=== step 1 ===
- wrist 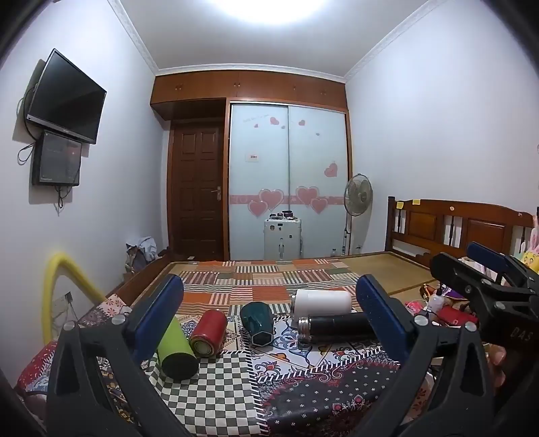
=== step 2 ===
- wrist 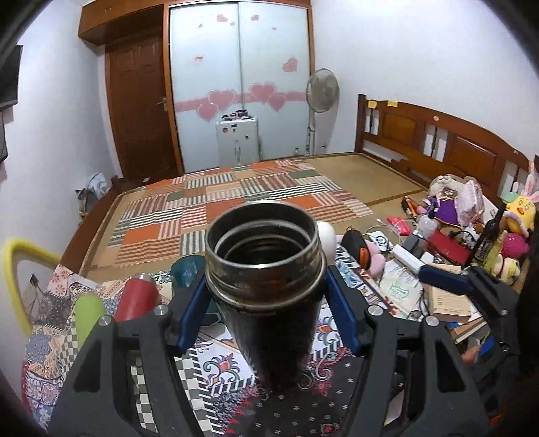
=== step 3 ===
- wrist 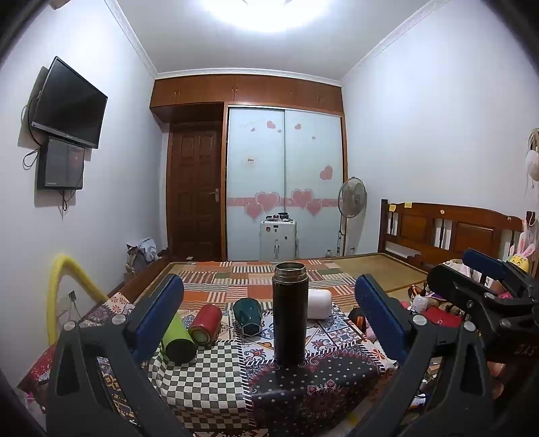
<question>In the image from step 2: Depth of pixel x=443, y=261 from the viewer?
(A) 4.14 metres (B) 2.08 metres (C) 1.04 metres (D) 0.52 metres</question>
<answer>D</answer>
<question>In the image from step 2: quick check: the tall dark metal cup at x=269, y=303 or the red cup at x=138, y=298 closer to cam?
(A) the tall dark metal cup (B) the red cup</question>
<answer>A</answer>
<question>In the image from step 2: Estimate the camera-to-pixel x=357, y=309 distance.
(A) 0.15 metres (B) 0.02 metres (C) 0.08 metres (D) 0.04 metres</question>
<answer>C</answer>
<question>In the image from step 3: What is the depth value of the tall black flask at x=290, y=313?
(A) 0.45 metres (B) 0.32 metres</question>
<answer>B</answer>
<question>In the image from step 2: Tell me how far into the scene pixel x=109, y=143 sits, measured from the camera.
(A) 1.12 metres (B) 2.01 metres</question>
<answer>B</answer>
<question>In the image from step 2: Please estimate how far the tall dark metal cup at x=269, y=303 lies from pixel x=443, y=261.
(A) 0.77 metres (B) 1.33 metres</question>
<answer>A</answer>
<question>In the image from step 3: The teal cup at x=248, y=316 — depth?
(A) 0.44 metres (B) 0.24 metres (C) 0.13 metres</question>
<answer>A</answer>
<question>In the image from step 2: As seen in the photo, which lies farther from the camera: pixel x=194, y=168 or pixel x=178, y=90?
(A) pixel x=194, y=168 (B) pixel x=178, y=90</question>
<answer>A</answer>
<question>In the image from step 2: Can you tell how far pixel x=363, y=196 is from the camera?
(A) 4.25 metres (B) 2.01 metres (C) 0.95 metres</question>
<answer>C</answer>
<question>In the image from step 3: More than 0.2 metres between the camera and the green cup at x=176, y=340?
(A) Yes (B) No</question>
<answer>A</answer>
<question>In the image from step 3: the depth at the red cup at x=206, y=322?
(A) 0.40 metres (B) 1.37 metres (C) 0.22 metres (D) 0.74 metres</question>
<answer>A</answer>
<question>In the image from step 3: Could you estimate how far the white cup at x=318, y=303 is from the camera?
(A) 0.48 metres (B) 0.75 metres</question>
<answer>A</answer>
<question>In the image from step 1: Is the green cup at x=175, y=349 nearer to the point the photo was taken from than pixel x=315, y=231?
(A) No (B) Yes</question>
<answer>B</answer>
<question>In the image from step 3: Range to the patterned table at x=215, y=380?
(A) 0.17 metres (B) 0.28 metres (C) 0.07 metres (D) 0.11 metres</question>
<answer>B</answer>
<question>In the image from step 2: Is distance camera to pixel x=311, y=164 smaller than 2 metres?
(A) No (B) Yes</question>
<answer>B</answer>
